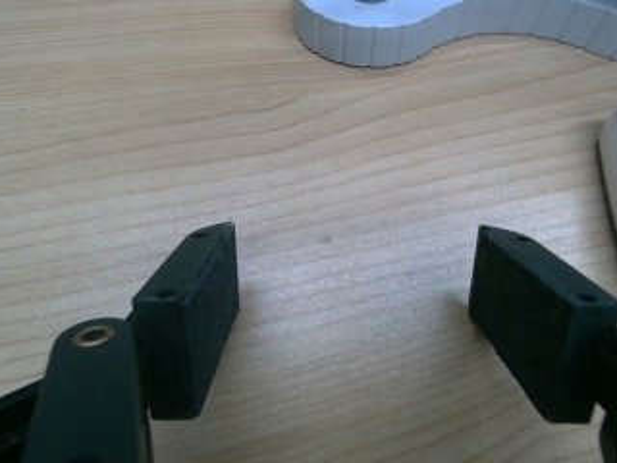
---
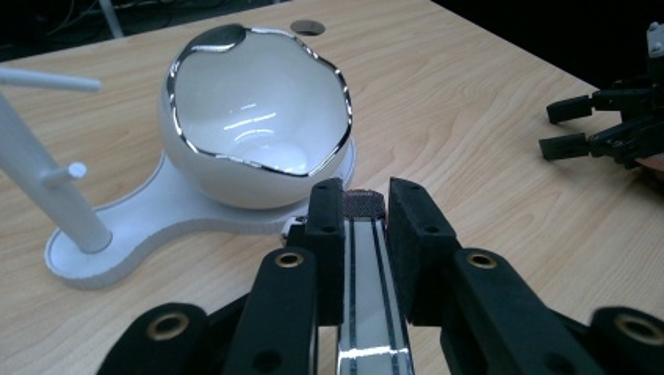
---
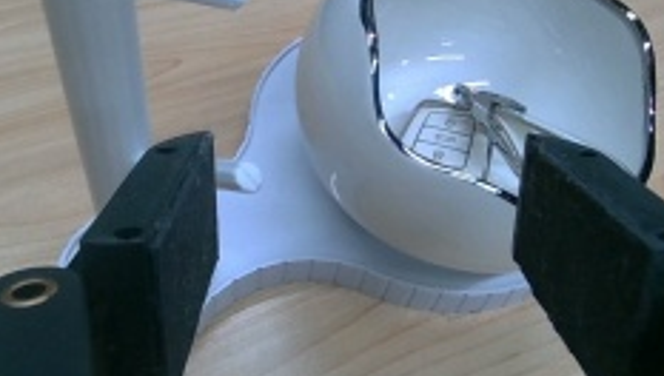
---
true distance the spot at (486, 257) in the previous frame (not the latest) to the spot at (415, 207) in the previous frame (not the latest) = 1 inch
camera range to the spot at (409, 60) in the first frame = 8 inches
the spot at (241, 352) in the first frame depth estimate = 5 inches
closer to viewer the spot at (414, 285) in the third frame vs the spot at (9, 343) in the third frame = the spot at (9, 343) in the third frame
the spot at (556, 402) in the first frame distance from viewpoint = 3 inches
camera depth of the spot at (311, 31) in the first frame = 8 inches
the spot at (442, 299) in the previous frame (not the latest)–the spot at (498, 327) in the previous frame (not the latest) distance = 1 inch
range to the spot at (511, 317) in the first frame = 4 inches
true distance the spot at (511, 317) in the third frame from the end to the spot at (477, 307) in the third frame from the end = 1 inch
